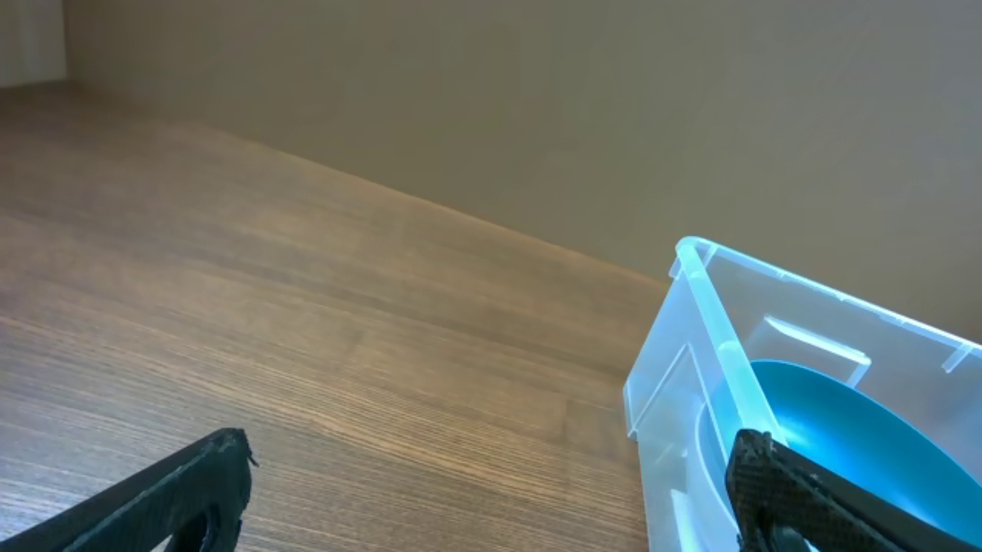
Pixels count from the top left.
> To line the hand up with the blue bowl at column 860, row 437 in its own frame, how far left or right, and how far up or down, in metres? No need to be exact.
0.27 metres to the right, then 0.19 metres down.
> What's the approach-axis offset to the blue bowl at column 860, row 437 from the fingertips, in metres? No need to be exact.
Approximately 0.20 metres.
